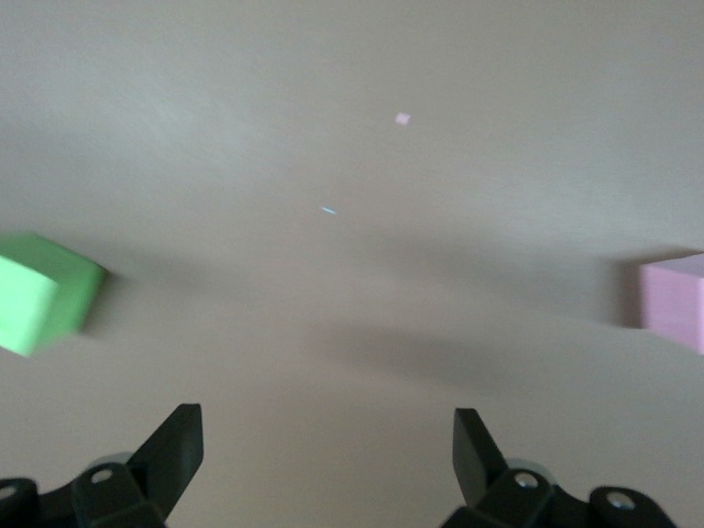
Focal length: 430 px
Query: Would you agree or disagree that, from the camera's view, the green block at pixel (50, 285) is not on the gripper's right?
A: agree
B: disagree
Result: A
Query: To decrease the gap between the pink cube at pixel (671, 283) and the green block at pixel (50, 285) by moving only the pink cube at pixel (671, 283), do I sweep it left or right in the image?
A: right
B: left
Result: B
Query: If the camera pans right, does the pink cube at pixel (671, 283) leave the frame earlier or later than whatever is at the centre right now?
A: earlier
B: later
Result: B
